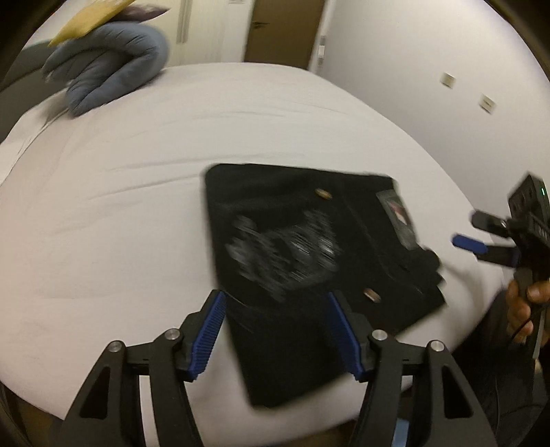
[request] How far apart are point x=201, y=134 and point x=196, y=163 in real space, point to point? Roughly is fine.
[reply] 12 centimeters.
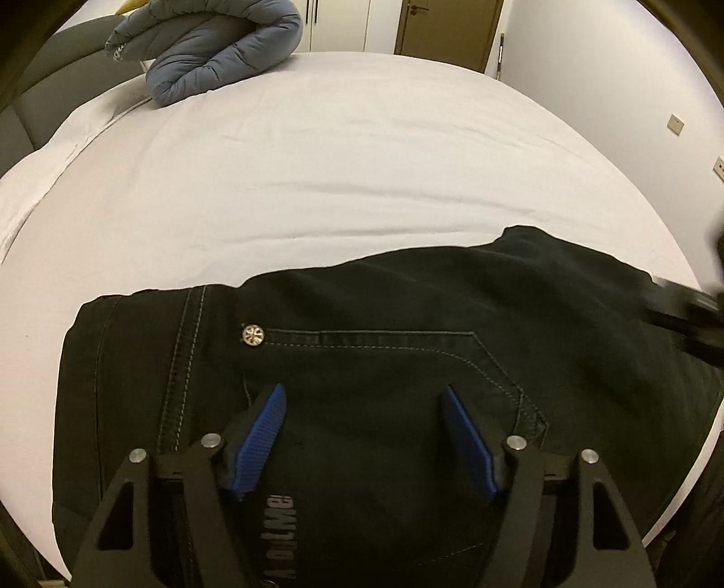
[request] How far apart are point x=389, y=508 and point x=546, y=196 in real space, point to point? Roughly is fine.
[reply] 35 centimeters.
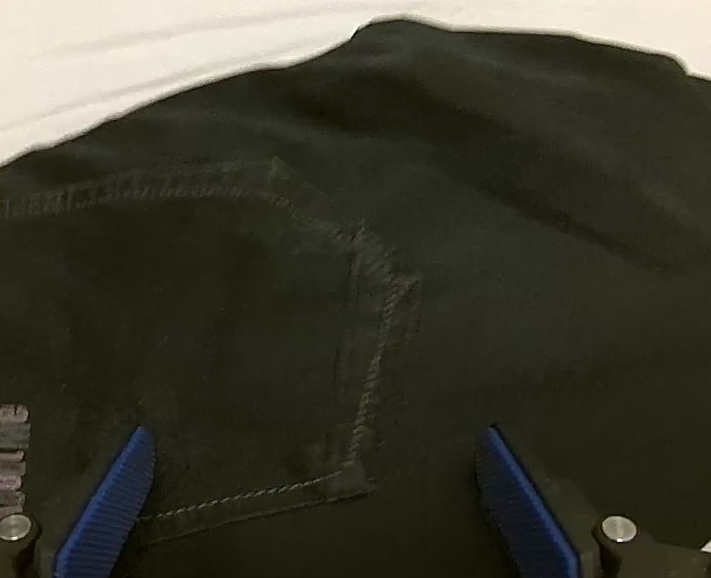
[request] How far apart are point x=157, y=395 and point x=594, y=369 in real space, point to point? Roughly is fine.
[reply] 13 centimeters.
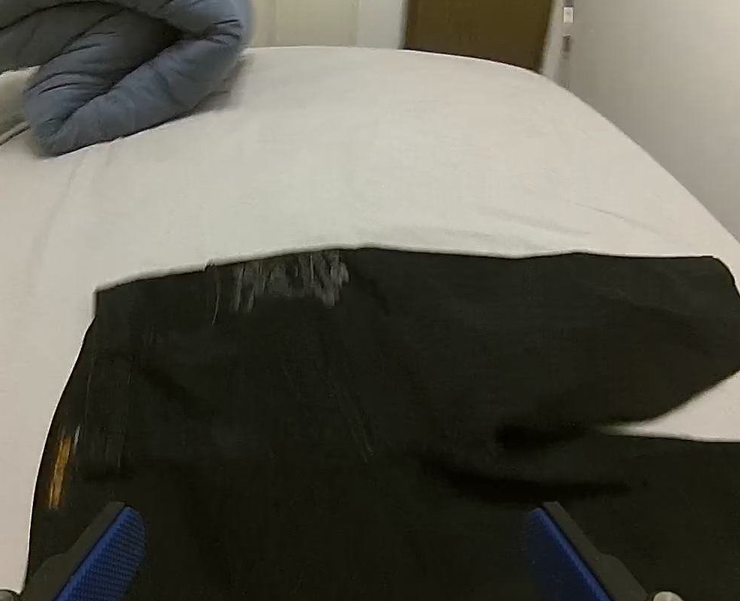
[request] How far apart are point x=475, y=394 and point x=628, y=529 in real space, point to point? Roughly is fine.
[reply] 14 centimeters.
